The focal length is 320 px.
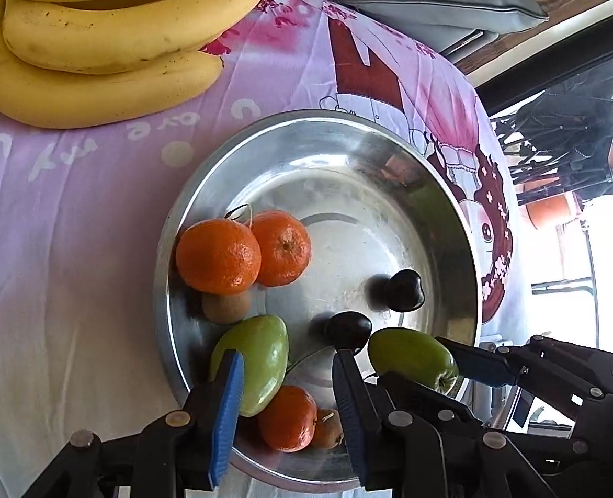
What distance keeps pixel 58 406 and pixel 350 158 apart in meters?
0.24

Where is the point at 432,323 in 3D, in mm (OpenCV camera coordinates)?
(104, 59, 244)

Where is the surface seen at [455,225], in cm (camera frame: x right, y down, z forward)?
(12.0, -2.0, 23.9)

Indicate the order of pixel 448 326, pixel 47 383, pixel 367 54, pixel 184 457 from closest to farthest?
1. pixel 184 457
2. pixel 47 383
3. pixel 448 326
4. pixel 367 54

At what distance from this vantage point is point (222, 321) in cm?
15.7

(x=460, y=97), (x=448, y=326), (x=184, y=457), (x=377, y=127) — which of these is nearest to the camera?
(x=184, y=457)

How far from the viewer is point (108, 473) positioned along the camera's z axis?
0.177 feet

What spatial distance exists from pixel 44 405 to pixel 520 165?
1295 millimetres

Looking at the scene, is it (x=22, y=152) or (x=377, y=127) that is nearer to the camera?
(x=22, y=152)

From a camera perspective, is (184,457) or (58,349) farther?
(58,349)

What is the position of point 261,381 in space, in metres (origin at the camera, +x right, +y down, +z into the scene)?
(-0.021, 0.061, 0.139)

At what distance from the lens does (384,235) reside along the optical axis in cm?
23.8

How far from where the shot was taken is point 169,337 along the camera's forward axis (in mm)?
126

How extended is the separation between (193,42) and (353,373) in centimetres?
18.3

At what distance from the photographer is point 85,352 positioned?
129 mm

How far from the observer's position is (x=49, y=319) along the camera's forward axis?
0.12 m

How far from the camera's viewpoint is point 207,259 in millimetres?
126

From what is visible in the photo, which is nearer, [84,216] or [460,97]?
[84,216]

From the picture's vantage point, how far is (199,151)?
178 mm

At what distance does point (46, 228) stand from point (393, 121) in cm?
28.4

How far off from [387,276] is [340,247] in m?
0.05

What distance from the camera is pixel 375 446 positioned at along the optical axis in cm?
7.0

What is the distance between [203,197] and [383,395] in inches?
4.68
